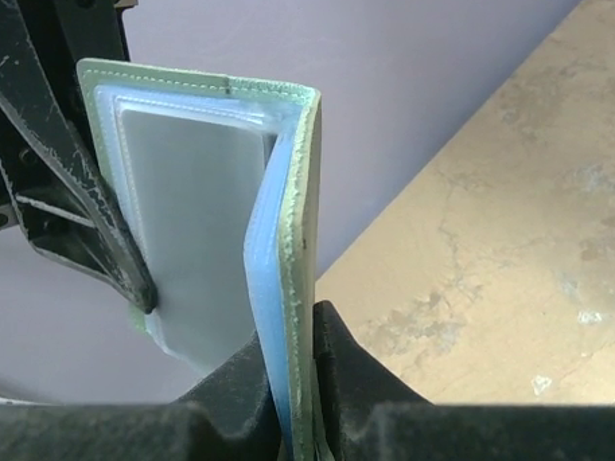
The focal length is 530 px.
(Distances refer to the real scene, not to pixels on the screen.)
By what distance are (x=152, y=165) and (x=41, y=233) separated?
0.088 m

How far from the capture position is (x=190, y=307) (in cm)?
17.1

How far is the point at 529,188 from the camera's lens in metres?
0.565

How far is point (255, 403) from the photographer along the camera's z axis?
77 mm

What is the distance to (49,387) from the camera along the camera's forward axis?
2.370 ft

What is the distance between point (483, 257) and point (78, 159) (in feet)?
1.515

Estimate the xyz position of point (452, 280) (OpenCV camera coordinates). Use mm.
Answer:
(156, 54, 565)

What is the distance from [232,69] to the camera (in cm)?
62.5

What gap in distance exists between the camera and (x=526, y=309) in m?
0.483

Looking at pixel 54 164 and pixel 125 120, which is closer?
pixel 125 120

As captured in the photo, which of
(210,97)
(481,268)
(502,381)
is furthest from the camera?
(481,268)

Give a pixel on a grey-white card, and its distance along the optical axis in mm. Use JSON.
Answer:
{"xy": [187, 215], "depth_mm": 155}

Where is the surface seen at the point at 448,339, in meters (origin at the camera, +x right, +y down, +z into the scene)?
(0.142, 0.110, 0.526)

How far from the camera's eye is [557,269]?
0.485 metres

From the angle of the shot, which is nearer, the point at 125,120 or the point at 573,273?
the point at 125,120

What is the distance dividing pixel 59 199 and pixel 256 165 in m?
0.100

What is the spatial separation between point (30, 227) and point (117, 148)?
78 mm

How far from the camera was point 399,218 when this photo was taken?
689mm
